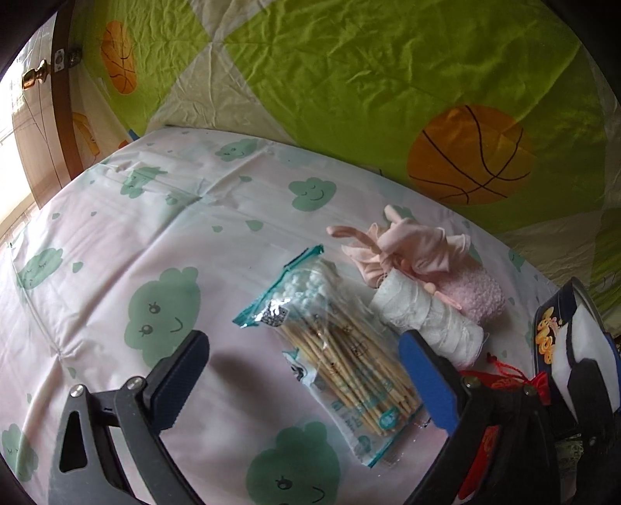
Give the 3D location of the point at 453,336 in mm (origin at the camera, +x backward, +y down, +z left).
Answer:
(-114, 42, -88)

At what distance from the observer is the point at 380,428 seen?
0.094 metres

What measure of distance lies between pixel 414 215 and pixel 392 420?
21.8cm

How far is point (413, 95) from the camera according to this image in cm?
16.6

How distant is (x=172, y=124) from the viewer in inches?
11.68

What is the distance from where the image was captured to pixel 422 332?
119 mm

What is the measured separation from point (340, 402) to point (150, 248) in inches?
6.29

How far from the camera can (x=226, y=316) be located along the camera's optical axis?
5.13 inches

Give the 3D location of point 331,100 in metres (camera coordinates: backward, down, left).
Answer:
(-0.202, -0.171, -0.029)

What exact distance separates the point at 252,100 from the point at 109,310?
0.261 metres

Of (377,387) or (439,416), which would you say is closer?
(439,416)

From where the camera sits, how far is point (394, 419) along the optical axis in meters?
0.095

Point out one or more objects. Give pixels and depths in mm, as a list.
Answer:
- cotton-swab bag [338,350]: 107 mm
- sheet [117,241]: 146 mm

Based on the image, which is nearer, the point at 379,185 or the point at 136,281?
the point at 136,281

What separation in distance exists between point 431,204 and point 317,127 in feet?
0.546

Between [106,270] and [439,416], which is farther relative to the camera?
[106,270]

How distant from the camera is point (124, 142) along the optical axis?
0.361 metres

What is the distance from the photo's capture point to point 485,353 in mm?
143
